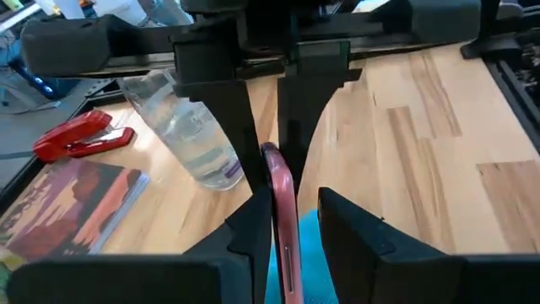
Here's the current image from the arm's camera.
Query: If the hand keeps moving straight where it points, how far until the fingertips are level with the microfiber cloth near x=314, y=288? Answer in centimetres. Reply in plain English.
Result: 7.8 centimetres in the pointing direction.
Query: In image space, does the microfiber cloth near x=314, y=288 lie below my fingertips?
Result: Yes.
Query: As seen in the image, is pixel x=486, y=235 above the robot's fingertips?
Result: No.
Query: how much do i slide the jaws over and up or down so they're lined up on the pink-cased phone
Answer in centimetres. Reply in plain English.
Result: 0.4 centimetres left and 0.7 centimetres down, then it's aligned.
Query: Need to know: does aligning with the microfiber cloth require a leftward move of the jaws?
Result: no
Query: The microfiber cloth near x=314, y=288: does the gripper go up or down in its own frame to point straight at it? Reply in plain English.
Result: In the gripper's own frame, pointing straight at the microfiber cloth near x=314, y=288 requires the gripper to move down.
